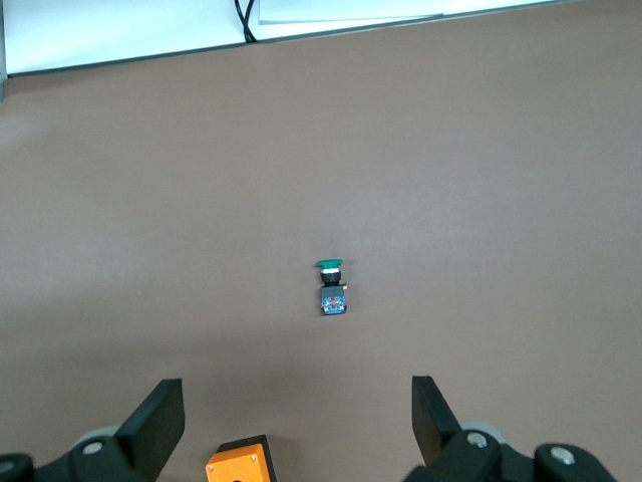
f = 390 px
The spot at pixel (419, 26) is at a depth of 59 cm.
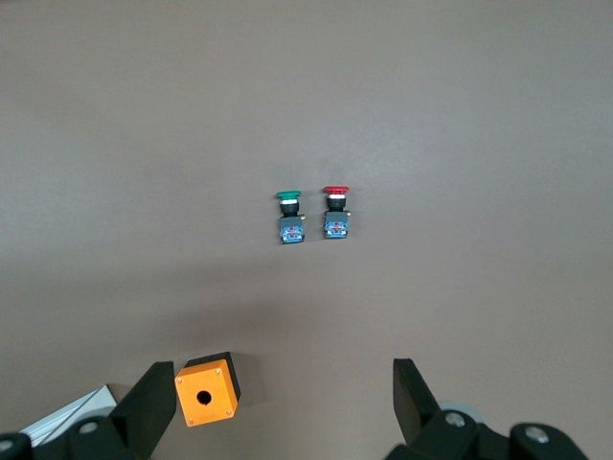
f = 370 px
The spot at pixel (7, 224) is at a depth of 59 cm.
